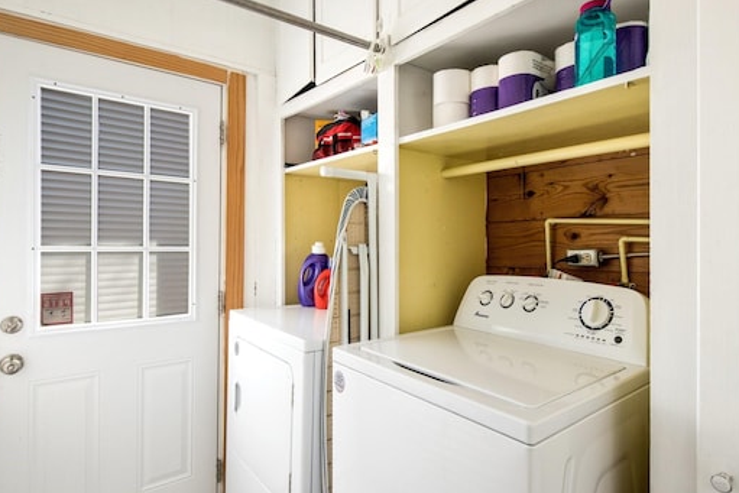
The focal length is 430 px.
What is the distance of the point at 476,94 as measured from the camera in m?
1.31

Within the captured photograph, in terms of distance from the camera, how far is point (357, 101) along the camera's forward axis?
78.5 inches

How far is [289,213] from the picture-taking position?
229 centimetres

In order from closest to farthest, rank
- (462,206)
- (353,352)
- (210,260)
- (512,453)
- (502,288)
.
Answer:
(512,453)
(353,352)
(502,288)
(462,206)
(210,260)

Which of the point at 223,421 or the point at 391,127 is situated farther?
the point at 223,421

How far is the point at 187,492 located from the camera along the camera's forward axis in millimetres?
2122

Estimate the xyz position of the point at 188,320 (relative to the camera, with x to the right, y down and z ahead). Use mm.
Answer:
(-865, 355, 2138)

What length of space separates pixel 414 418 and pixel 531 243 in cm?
98

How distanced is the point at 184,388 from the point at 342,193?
1274mm

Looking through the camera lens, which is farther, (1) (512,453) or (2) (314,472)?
(2) (314,472)

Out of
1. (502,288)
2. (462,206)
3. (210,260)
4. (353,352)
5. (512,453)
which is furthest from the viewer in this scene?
(210,260)

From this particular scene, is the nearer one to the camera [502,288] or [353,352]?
[353,352]

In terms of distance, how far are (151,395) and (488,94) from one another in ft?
6.36

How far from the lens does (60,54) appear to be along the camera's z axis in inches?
72.9

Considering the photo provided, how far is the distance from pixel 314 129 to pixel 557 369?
1.82 metres

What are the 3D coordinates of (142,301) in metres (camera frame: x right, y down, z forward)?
(-1.03, 0.25, 2.03)

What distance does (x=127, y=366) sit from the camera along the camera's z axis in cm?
200

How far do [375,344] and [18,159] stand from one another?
5.19 ft

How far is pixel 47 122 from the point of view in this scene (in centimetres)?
183

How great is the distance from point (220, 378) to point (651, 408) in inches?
75.6

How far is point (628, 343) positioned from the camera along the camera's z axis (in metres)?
1.10

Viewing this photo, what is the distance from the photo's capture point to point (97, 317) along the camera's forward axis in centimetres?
194

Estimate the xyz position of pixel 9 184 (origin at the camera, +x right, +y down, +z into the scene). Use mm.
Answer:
(-1382, -240, 1761)
